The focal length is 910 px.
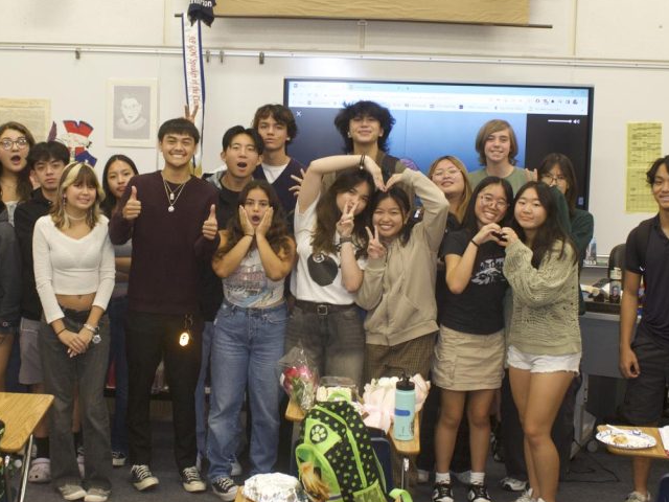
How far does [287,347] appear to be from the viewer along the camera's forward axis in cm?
394

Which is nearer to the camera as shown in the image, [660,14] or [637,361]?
[637,361]

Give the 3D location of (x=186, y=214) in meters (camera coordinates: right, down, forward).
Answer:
(-0.64, -0.16, 3.92)

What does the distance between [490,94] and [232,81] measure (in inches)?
63.6

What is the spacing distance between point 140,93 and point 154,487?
105 inches

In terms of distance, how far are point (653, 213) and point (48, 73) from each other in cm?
395

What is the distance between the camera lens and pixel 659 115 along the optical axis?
235 inches

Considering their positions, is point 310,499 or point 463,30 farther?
point 463,30

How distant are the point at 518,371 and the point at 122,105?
10.3 ft

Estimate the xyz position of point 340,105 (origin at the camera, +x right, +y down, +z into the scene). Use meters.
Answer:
(0.03, -0.91, 5.70)

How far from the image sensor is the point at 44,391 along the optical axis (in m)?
4.03

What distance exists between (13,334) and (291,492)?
2.10 metres

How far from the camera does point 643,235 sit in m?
4.14

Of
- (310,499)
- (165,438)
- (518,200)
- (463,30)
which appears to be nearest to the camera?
(310,499)

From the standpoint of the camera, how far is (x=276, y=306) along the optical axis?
3.92 meters

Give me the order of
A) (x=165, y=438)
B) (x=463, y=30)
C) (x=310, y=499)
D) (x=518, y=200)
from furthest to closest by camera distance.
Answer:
(x=463, y=30)
(x=165, y=438)
(x=518, y=200)
(x=310, y=499)

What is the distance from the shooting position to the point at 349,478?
2.40 metres

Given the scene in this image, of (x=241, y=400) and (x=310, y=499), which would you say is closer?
(x=310, y=499)

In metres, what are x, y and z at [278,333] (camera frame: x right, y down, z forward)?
(-0.24, 0.35, 3.93)

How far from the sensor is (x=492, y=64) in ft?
19.2

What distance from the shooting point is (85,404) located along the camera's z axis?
12.7ft

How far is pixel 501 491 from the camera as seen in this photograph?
4.40 m

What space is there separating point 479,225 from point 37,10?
3.35m
